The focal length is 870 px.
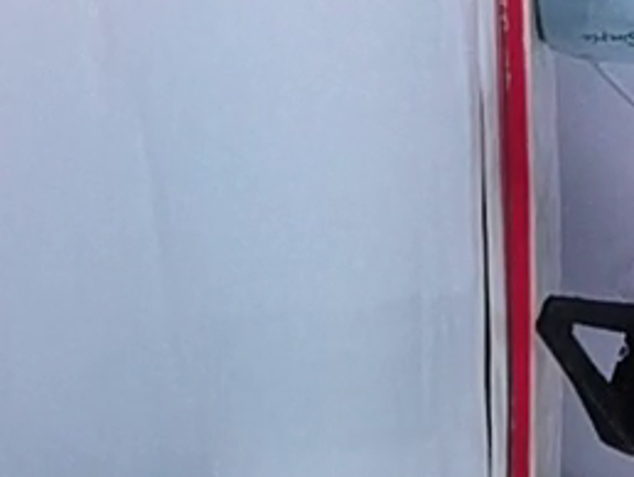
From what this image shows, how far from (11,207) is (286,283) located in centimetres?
7.1

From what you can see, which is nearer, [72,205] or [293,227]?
[72,205]

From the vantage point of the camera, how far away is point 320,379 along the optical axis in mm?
171

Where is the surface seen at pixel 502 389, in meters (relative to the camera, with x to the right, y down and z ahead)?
(0.071, 0.057, 0.324)

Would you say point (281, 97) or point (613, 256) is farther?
point (613, 256)

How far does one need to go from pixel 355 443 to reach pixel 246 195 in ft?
0.24

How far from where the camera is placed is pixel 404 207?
0.729 ft

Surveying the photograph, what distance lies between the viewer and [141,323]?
0.376 ft

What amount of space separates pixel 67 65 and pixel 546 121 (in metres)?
0.48

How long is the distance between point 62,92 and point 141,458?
0.160ft

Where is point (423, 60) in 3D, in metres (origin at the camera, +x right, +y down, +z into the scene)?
(0.029, -0.050, 0.240)

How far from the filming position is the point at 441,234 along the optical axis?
0.26m

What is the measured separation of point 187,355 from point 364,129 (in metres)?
0.09

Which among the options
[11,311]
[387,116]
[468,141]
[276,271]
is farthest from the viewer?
[468,141]

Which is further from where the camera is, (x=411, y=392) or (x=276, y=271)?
(x=411, y=392)

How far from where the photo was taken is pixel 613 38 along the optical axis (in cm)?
47.7

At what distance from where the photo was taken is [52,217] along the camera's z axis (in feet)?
0.32

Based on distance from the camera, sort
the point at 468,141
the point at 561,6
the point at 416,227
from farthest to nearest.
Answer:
the point at 561,6 > the point at 468,141 > the point at 416,227

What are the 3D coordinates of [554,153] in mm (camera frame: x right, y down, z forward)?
(156, -58, 560)

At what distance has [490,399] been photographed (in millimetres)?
316

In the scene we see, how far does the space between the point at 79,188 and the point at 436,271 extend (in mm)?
163

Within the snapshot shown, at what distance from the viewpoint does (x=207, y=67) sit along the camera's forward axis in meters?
0.13

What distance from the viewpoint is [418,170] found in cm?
23.4
